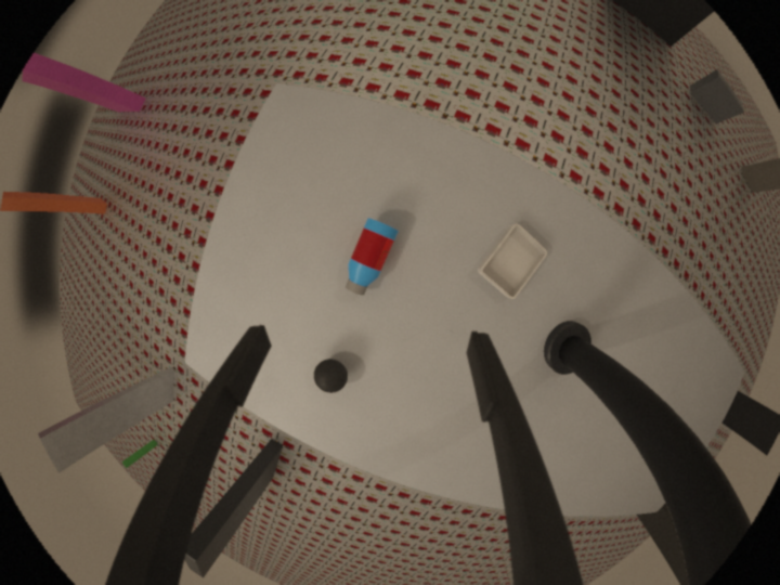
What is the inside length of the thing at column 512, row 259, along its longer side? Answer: Around 3.4 in
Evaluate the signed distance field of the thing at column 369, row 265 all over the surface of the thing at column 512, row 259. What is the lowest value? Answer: Around 5.0 in
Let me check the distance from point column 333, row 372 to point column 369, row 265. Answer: Around 6.5 in
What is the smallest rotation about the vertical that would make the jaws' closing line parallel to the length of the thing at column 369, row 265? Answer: Around 67°
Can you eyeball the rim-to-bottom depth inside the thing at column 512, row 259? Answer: Around 0.7 in
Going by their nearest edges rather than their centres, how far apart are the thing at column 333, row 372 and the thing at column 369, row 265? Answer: Around 4.5 in
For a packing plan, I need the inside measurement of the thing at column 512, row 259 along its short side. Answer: Around 2.5 in
